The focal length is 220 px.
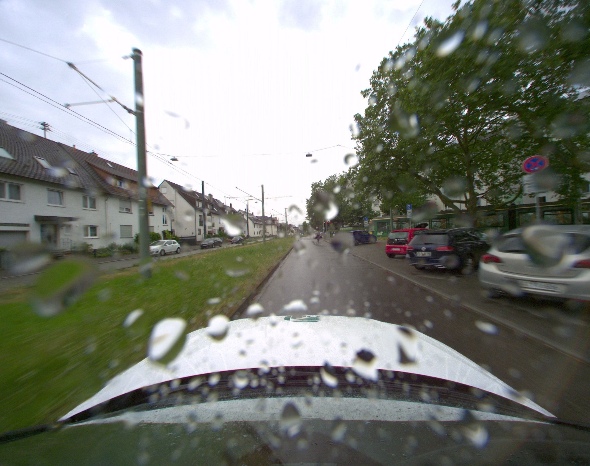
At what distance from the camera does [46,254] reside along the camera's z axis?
17.8 metres

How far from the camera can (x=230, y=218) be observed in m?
62.0

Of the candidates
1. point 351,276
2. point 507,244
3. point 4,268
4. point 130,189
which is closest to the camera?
point 507,244

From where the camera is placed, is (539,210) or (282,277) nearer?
(282,277)

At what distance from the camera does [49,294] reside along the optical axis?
584 centimetres

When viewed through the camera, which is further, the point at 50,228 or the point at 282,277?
the point at 50,228

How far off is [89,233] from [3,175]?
7.36 m

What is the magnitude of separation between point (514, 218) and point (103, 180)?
42.8 meters

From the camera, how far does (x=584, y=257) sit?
134 inches

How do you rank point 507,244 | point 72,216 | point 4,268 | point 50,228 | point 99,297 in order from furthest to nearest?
point 72,216, point 50,228, point 4,268, point 99,297, point 507,244

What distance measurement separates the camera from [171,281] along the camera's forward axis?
622cm

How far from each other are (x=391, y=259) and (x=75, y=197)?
2709 cm

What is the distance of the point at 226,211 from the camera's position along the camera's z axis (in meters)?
60.5

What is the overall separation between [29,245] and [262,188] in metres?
19.3

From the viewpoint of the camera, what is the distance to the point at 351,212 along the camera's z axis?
43.9 m

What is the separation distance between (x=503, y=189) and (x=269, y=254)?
1731 cm

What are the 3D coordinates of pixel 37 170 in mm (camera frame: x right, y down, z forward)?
(-21077, -4818, 17774)

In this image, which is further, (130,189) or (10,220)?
(130,189)

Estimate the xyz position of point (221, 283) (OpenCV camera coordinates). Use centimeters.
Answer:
(-196, 128, 556)

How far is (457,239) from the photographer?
22.4 feet

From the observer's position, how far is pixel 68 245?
19545 mm

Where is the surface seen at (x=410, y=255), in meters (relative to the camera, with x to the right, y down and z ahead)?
(3.81, 0.80, 7.55)

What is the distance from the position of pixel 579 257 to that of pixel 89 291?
369 inches
